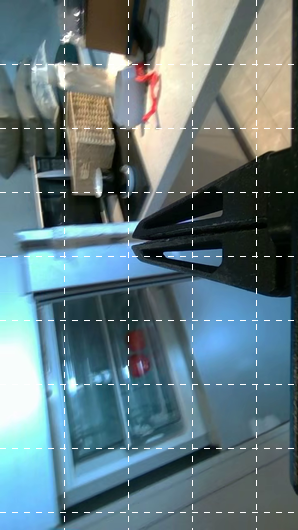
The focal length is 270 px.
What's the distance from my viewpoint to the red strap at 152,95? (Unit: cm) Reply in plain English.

From the lens, the red strap at 152,95 is about 65.7 cm away.

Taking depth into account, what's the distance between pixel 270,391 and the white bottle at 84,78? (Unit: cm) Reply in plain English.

From pixel 270,391 to the white bottle at 84,78 it is 112.3 cm.

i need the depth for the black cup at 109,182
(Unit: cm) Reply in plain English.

Along the camera's viewing axis, the black cup at 109,182 is 84.0 cm out.

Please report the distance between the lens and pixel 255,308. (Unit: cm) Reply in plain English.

The distance between the lens and pixel 255,308 is 89.5 cm.

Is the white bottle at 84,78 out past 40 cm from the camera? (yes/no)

Yes

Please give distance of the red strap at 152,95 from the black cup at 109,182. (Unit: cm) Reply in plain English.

Measured point to point, the red strap at 152,95 and the black cup at 109,182 are 27.5 cm apart.

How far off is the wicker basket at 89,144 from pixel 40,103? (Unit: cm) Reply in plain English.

The direct distance between pixel 40,103 and the wicker basket at 89,144 works out to 68.1 cm.

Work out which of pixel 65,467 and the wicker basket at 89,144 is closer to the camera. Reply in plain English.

Comparing how far pixel 65,467 and the wicker basket at 89,144 are from the camera, the nearer is pixel 65,467.

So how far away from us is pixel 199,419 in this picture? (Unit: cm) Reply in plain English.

Measured from the camera, pixel 199,419 is 76.1 cm away.

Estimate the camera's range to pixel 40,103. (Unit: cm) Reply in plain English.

The photo places pixel 40,103 at a depth of 134.6 cm.

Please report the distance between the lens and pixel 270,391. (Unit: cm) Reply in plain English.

Relative to the camera, pixel 270,391 sits at a depth of 78.4 cm.

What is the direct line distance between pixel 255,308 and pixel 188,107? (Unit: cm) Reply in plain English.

In the real scene, pixel 255,308 and pixel 188,107 are separated by 64.5 cm, point to point.

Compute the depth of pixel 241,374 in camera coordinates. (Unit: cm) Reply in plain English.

The photo places pixel 241,374 at a depth of 78.2 cm.

